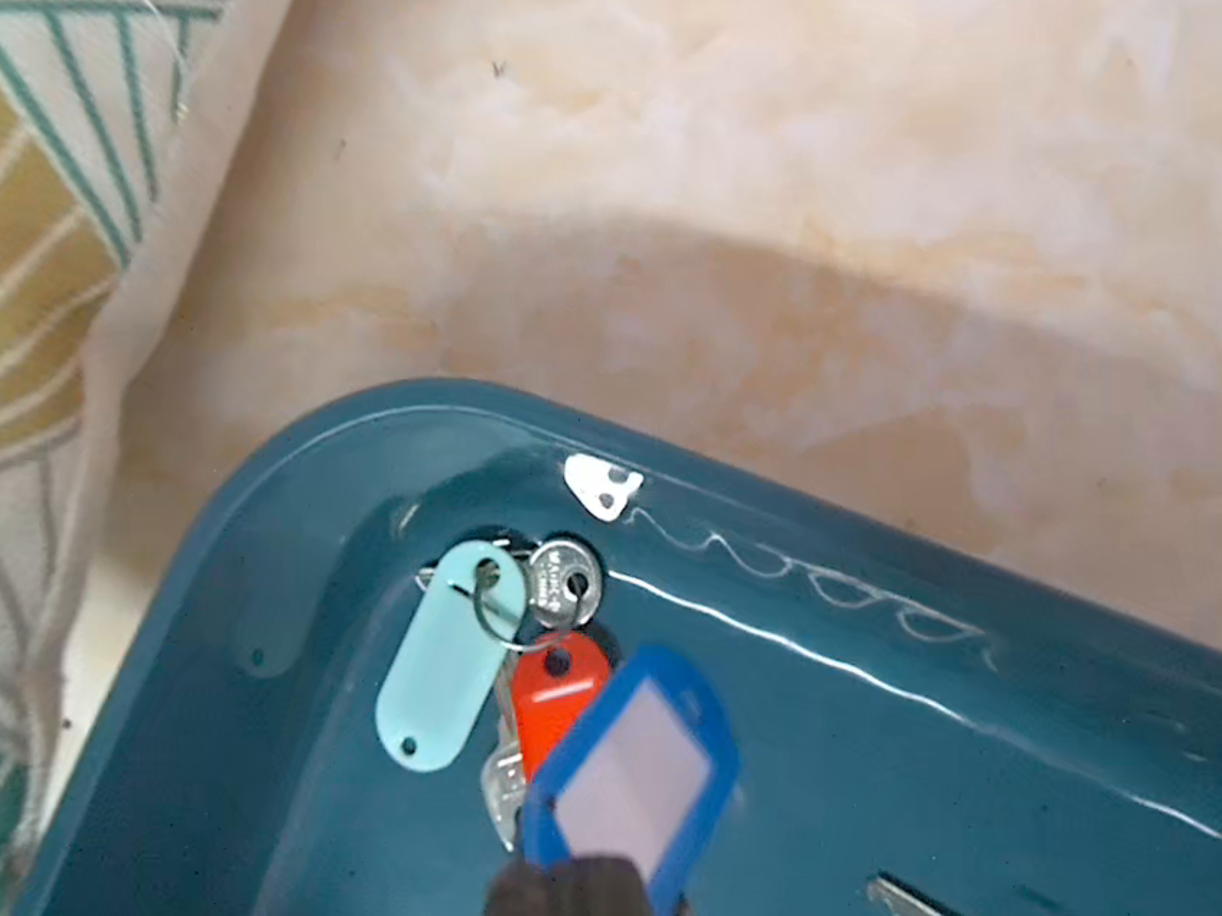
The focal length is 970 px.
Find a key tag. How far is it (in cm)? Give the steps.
Position in the image: (641, 763)
Edge pixels: (565, 739), (721, 814)
Apparent size = sqrt((721 - 565)^2 + (814 - 739)^2) = 173 px
Physical size: about 3.5 cm
Depth = focal length * physical size / apparent size = 970 * 3.5 / 173 = 19.6 cm
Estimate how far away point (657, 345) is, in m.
0.232
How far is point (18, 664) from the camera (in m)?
0.163
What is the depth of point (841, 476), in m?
0.214
